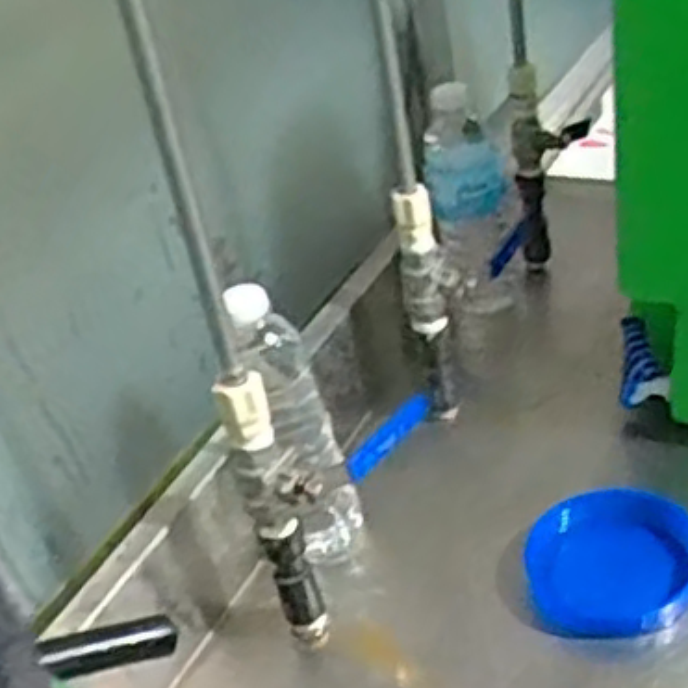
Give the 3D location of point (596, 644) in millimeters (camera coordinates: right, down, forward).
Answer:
(163, 195, 691)

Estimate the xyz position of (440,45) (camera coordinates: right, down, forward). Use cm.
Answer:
(9.5, -27.7, 109.0)

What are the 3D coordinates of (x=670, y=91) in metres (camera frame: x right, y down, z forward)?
(0.212, -0.164, 0.723)

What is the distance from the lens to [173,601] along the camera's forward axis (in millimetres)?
727

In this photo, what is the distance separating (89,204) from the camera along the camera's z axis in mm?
1037

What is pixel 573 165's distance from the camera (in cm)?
138.8

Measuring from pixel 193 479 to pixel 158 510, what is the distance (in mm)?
33

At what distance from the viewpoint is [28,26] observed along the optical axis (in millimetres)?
959

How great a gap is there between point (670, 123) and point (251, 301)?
30.3cm

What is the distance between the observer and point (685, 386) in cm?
81.6

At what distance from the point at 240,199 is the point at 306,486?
30.8 cm

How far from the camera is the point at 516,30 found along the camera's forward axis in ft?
3.227

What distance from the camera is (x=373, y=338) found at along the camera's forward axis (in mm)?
935

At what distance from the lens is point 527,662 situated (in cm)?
69.1

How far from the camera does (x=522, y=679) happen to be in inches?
26.74

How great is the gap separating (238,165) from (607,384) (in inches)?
13.06

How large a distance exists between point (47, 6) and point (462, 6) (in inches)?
13.48
